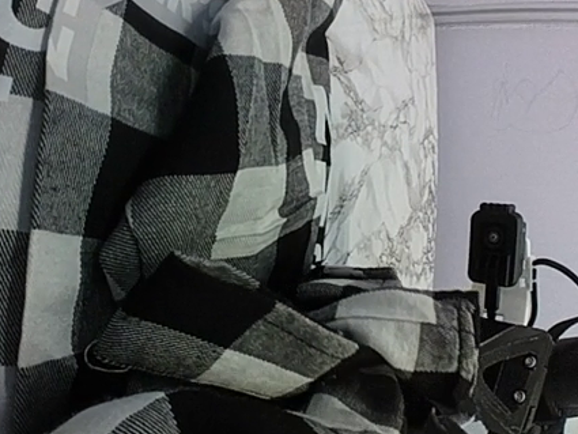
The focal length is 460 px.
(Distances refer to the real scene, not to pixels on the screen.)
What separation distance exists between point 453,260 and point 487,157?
189 millimetres

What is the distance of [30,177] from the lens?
110mm

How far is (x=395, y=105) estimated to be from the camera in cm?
47.9

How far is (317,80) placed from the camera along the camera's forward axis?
0.270 metres

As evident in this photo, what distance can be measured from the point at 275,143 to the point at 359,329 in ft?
0.263

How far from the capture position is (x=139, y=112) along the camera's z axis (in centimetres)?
14.4

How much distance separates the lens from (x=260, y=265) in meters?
0.202

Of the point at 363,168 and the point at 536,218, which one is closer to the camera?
the point at 363,168

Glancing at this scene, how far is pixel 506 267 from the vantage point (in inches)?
10.81

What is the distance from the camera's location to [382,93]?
441 millimetres

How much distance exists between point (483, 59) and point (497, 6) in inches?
3.90

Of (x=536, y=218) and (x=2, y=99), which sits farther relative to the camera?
(x=536, y=218)

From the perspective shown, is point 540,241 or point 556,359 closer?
point 556,359

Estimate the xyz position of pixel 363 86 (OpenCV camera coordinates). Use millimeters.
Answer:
(66, -114, 387)

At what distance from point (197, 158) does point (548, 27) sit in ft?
2.546

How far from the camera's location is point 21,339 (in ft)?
0.365

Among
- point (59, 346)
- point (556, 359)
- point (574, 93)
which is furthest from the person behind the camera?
point (574, 93)

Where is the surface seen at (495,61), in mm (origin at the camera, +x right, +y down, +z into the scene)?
(364, -269, 719)

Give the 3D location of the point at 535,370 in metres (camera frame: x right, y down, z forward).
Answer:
(0.143, 0.089, 0.231)

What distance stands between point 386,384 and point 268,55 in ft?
0.433

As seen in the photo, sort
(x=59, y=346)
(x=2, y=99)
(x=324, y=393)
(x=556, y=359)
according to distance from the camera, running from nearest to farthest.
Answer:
(x=2, y=99)
(x=59, y=346)
(x=324, y=393)
(x=556, y=359)

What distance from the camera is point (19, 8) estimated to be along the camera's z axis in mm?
104

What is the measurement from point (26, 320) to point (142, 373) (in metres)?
0.040
